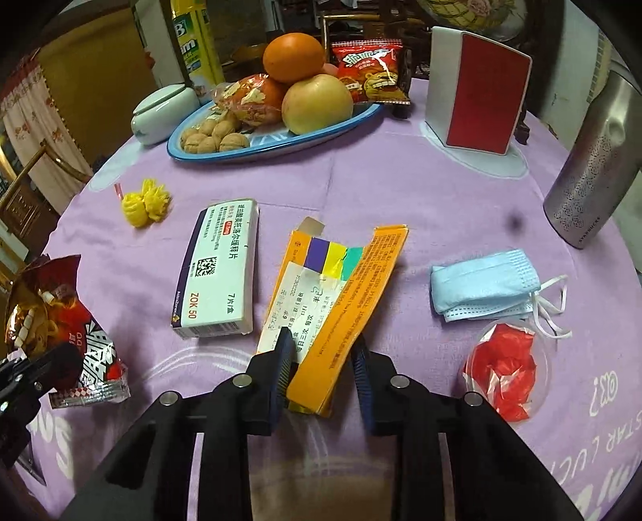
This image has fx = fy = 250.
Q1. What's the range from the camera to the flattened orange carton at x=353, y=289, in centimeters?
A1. around 11.5 cm

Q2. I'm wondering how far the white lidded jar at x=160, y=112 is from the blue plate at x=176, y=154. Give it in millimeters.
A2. around 163 mm

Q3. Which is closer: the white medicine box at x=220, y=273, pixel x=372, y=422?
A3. pixel x=372, y=422

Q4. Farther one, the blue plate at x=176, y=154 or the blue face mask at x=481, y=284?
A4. the blue plate

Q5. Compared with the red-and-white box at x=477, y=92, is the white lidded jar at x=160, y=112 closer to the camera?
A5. nope

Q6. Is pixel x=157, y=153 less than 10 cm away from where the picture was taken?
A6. nope

